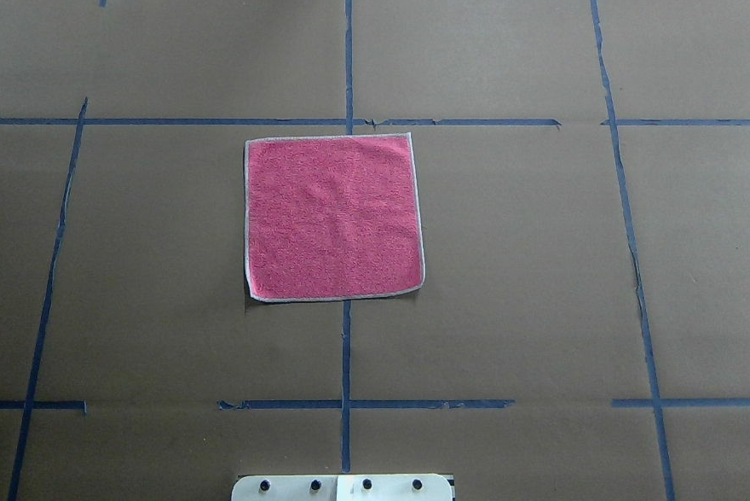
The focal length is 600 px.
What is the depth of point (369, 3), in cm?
97.7
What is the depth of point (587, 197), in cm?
85.7
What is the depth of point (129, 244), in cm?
82.6
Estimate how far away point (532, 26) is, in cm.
96.3
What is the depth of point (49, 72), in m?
0.93
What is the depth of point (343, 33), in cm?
95.1
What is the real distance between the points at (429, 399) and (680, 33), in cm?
69.8
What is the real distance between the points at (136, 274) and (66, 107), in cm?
28.8
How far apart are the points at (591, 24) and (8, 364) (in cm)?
98.5
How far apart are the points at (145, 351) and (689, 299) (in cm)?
72.9
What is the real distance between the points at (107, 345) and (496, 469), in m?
0.52
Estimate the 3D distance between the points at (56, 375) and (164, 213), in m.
0.25
